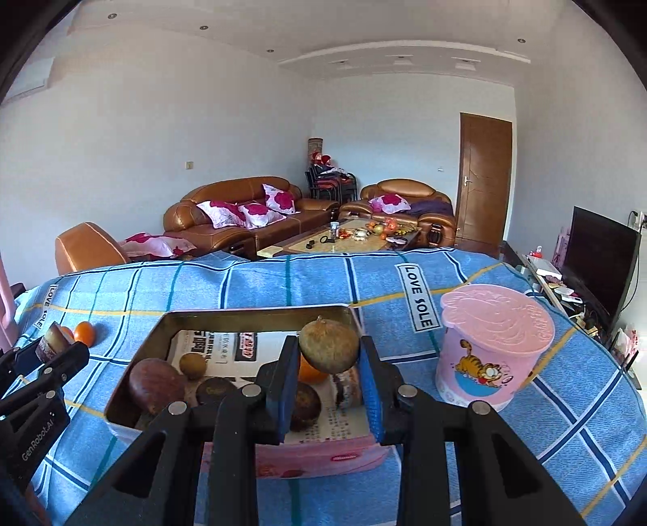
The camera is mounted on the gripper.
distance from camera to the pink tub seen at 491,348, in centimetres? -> roughly 13.2 cm
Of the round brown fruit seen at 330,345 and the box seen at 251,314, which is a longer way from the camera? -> the box
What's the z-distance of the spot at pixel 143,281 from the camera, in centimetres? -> roughly 28.2 cm
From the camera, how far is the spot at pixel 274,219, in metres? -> roughly 2.492 m
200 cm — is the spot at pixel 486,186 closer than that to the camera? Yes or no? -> no
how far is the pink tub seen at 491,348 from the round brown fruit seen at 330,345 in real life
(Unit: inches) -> roughly 4.3 in
